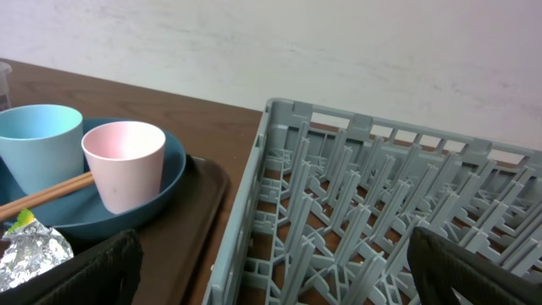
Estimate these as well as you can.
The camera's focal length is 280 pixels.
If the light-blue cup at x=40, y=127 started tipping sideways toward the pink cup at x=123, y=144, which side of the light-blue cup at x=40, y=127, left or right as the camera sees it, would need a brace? Right
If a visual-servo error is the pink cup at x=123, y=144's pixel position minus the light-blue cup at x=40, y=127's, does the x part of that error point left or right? Right
